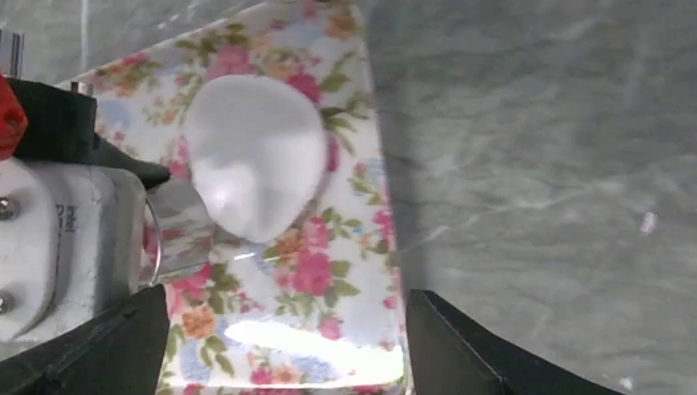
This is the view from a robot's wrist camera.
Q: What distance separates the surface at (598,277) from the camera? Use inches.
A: That's 10 in.
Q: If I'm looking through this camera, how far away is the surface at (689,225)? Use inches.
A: 9 in or so.
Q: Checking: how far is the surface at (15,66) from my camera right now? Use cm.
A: The surface at (15,66) sits about 17 cm away.
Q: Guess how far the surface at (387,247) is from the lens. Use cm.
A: It's roughly 28 cm from the lens.
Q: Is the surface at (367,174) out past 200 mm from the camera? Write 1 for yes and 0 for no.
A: 1
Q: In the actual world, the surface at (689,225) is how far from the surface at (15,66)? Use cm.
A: They're about 25 cm apart.
